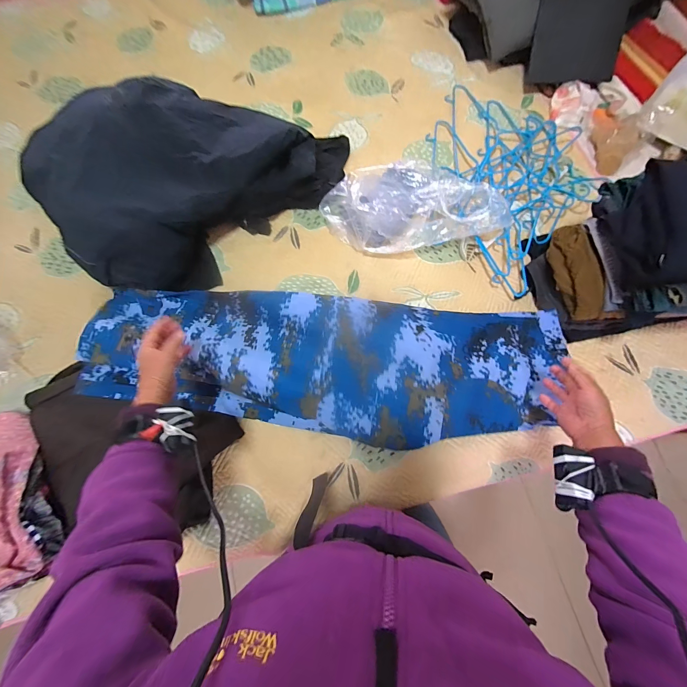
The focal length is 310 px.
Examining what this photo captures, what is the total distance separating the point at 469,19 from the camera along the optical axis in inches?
39.30

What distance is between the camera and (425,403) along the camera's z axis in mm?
584

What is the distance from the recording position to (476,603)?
9.22 inches

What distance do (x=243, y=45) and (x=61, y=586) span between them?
1386mm

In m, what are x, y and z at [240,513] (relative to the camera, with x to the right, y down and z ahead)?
(-0.202, 0.333, 0.600)

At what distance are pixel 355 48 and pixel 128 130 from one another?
78.1cm

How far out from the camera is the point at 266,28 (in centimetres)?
102.1

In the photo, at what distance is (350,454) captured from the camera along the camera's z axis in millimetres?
622

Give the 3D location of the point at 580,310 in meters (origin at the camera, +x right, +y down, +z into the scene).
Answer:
(0.495, -0.069, 0.638)

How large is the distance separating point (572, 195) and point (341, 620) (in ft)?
3.258

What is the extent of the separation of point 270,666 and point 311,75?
130.9 centimetres

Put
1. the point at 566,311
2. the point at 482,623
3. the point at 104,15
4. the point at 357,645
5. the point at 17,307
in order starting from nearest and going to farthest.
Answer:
the point at 357,645 → the point at 482,623 → the point at 566,311 → the point at 17,307 → the point at 104,15

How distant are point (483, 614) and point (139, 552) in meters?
0.313

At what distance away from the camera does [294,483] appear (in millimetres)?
614

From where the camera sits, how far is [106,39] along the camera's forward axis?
1020mm

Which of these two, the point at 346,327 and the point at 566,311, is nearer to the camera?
the point at 346,327

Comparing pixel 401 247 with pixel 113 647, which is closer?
pixel 113 647

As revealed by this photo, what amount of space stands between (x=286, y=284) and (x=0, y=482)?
62.2 cm

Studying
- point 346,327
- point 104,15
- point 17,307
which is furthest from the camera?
point 104,15

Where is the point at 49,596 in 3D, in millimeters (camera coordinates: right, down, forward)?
(-251, 216, 262)

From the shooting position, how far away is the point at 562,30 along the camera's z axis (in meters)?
0.842

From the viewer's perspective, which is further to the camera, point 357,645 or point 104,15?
point 104,15

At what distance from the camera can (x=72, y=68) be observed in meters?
1.002
